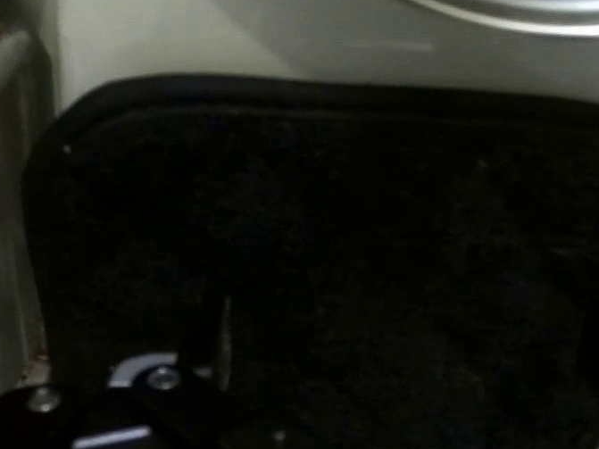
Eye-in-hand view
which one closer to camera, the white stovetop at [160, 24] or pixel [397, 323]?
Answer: white stovetop at [160, 24]
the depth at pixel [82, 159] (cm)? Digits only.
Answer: 14.2
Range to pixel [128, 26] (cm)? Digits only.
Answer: 13.8
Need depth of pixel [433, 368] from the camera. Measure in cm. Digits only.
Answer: 18.2
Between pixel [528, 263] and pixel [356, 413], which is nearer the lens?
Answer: pixel [528, 263]
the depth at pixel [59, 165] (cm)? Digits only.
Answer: 14.2
